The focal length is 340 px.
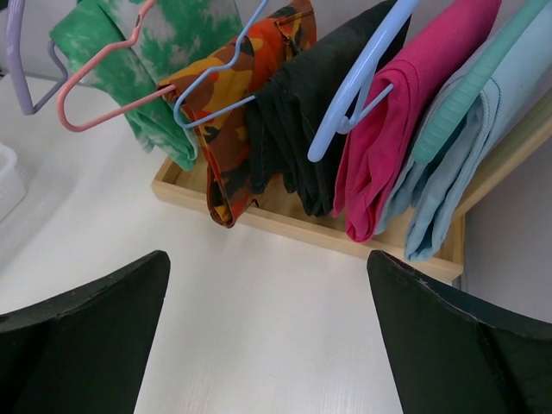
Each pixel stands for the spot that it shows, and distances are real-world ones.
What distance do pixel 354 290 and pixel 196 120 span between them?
1.354 feet

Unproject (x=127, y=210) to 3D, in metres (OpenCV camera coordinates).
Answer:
(-0.293, 0.000, 0.664)

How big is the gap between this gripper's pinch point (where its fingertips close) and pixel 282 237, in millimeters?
490

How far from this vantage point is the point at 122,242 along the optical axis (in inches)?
24.76

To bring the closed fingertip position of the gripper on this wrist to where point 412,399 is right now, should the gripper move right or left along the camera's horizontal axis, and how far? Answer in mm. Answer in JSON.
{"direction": "right", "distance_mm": 46}

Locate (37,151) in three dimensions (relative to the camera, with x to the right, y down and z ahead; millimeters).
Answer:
(-525, -129, 736)

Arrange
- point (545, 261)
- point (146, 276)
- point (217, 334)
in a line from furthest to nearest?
1. point (217, 334)
2. point (545, 261)
3. point (146, 276)

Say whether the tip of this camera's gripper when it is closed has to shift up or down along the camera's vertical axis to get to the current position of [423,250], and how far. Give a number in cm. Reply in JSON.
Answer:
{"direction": "down", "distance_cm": 2.8}

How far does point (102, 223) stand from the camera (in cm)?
64.8

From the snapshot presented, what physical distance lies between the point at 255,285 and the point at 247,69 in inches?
14.41

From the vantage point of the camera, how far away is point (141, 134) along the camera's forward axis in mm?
484

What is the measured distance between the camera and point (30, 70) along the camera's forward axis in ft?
2.872

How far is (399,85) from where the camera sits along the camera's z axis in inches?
10.78

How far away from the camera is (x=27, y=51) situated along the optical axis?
0.818 m

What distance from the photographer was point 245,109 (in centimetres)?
36.7

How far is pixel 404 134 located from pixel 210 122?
185 mm

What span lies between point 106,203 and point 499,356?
71.8 centimetres

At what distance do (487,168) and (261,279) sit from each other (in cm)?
38.6

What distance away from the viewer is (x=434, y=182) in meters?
0.326

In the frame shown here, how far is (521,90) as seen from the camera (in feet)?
0.903

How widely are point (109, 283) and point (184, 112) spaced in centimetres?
24.1

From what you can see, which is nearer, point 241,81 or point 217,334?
point 241,81

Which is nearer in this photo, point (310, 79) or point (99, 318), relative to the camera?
point (99, 318)

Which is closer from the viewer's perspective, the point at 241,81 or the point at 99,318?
the point at 99,318

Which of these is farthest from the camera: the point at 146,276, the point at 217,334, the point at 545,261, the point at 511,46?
the point at 217,334

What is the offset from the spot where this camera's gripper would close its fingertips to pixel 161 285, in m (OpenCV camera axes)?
(-0.044, 0.011, -0.009)

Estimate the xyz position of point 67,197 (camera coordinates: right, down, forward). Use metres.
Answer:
(-0.421, -0.024, 0.677)
